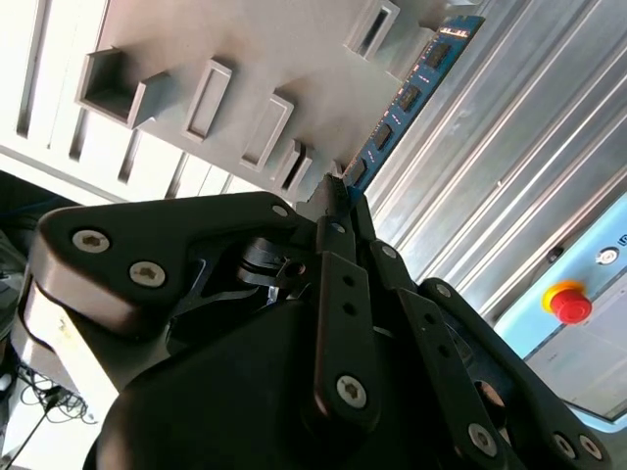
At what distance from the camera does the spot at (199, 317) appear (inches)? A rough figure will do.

4 in.

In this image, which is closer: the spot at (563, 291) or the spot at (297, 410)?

The spot at (297, 410).

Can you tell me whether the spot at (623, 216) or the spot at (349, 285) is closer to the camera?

The spot at (349, 285).

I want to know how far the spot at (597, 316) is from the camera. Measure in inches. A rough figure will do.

14 in.

